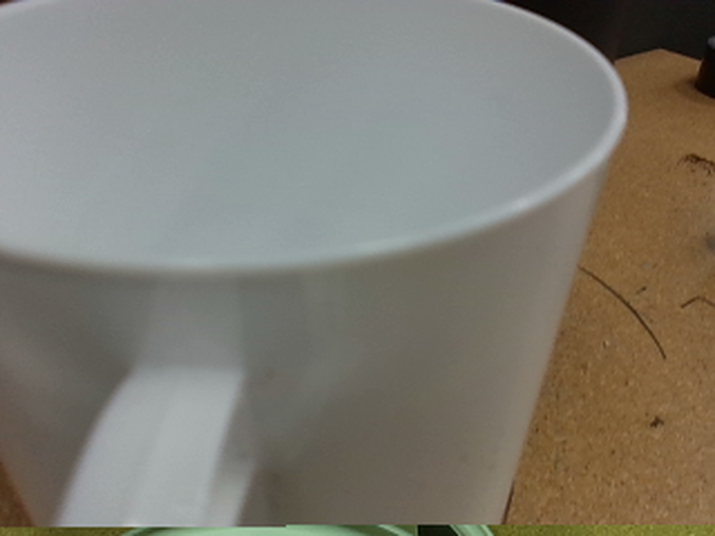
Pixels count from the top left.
I'd like the distance from the camera to point (669, 291). Answer in m. No need to be exact. Answer: It's about 0.44 m away.
Need the closer of point (644, 412) and point (689, 195) to the camera. Answer: Point (644, 412).
Which is the far one, point (675, 434) or point (660, 152)? Answer: Point (660, 152) is the farther one.
Tell me the distance from the camera to point (675, 450). Answer in m. No need to be exact. Answer: It's about 0.33 m away.
What's the depth of point (655, 387) in this frame (m)? No need to be exact. Answer: 0.36 m from the camera.
Estimate, in the real 3D scene, the distance from point (675, 450) to point (655, 387). Answer in m. No need to be exact. Answer: Roughly 0.04 m.
what's the real distance point (669, 291) to point (644, 412)
Answer in m. No need to be exact. Answer: About 0.12 m, straight-line.
